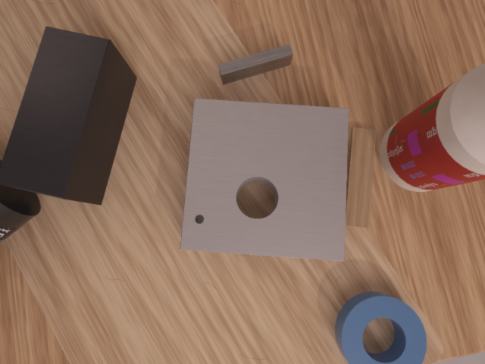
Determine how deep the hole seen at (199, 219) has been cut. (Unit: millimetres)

11

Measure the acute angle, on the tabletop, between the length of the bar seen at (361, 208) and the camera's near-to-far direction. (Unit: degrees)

9

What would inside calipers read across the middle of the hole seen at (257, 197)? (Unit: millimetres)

32

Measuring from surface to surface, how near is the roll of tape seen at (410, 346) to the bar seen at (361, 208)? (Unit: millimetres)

51

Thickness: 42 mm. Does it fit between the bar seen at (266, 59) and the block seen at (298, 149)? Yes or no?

no

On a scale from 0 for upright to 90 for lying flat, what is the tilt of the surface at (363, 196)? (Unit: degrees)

90

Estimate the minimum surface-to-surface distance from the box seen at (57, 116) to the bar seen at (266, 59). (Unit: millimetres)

73

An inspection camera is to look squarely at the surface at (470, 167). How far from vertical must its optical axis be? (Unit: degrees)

89

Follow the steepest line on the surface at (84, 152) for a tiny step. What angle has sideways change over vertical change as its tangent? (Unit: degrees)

0

